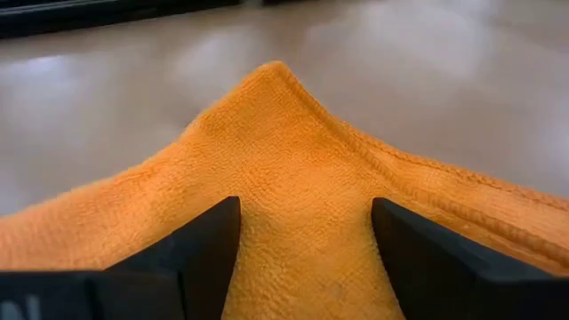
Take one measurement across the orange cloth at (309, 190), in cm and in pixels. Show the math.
True size ≈ 18.2 cm
Endpoints: (72, 190), (531, 190)
Apparent size = 531 - 72 = 459 px
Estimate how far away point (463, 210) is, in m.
0.109
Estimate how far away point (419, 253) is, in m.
0.076
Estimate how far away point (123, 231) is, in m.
0.105
